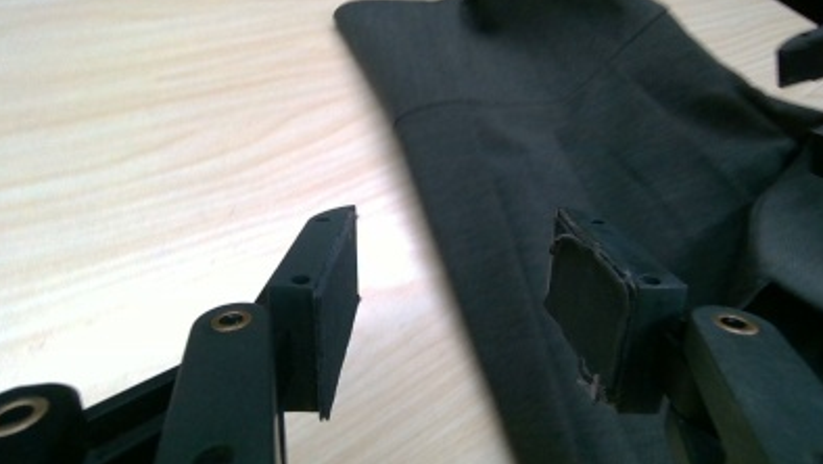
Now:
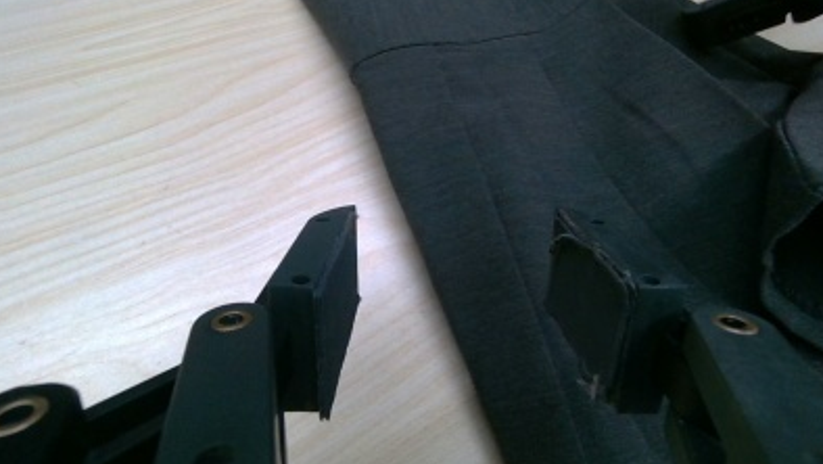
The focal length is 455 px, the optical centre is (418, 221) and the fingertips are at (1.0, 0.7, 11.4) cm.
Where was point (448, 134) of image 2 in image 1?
[478, 186]
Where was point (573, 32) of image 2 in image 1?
[586, 101]
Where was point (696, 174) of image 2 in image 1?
[687, 242]
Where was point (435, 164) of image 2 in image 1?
[467, 213]
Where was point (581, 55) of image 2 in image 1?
[593, 122]
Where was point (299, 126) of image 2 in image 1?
[348, 164]
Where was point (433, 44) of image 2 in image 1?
[466, 103]
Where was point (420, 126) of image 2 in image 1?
[455, 177]
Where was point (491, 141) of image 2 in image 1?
[516, 195]
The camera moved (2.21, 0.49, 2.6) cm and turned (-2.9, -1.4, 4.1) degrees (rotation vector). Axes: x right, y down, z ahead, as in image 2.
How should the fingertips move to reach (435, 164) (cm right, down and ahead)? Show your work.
In image 1: (467, 213)
Lens distortion: small
Without the rotation = (467, 213) rotated by (2.9, 1.4, -4.1) degrees = (477, 186)
Parallax in x = 477 − 435 = 42 px
Pixels from centre = 477 − 418 = 59 px
Depth = (focal length × move right − pixels from centre × move ahead) ÷ parallax = (455 × 2.21 − 59 × 2.6) ÷ 42 = (1005.55 − 153.4) ÷ 42 = 852.15 ÷ 42 = 20.3 cm
Right of the camera = (x − centre x) × depth ÷ focal length = (435 − 418) × 20.3 ÷ 455 = 0.8 cm
Down from the camera = (y − centre y) × depth ÷ focal length = (164 − 221) × 20.3 ÷ 455 = -2.5 cm
From the fingertips = (right, down, depth) − fingertips = (0.8, -2.5, 20.3) − (1.0, 0.7, 11.4) = (-0.2, -3.2, 8.9) cm
Between the fingers? no
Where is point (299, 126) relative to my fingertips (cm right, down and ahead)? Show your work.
In image 1: (348, 164)
Lens distortion: small
Without the rotation = (348, 164) rotated by (2.9, 1.4, -4.1) degrees = (354, 145)
Parallax in x = 354 − 299 = 55 px
Pixels from centre = 354 − 418 = -64 px
Depth = (focal length × move right − pixels from centre × move ahead) ÷ parallax = (455 × 2.21 − (-64) × 2.6) ÷ 55 = (1005.55 − (-166.4)) ÷ 55 = 1171.95 ÷ 55 = 21.3 cm
Right of the camera = (x − centre x) × depth ÷ focal length = (299 − 418) × 21.3 ÷ 455 = -5.6 cm
Down from the camera = (y − centre y) × depth ÷ focal length = (126 − 221) × 21.3 ÷ 455 = -4.4 cm
From the fingertips = (right, down, depth) − fingertips = (-5.6, -4.4, 21.3) − (1.0, 0.7, 11.4) = (-6.6, -5.1, 9.9) cm
Between the fingers? no
